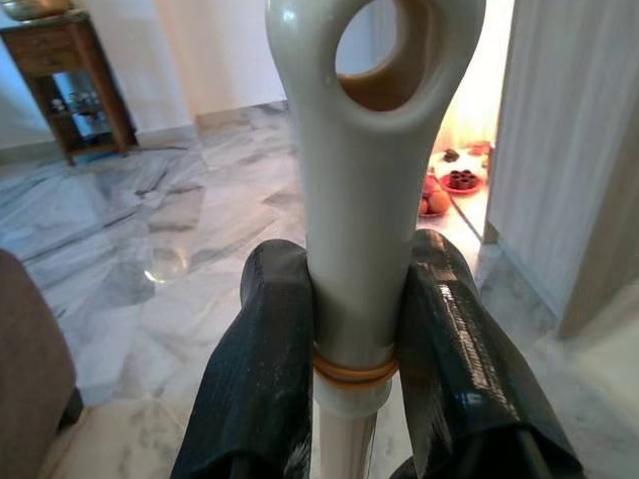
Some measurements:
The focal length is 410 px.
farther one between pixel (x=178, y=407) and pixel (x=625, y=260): Pixel (x=178, y=407)
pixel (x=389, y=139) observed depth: 61 mm
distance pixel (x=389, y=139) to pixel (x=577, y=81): 879 mm
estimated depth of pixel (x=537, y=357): 925 mm
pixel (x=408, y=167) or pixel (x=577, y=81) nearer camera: Pixel (x=408, y=167)
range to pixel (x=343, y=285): 78 mm
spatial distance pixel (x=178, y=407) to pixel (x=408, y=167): 1031 mm
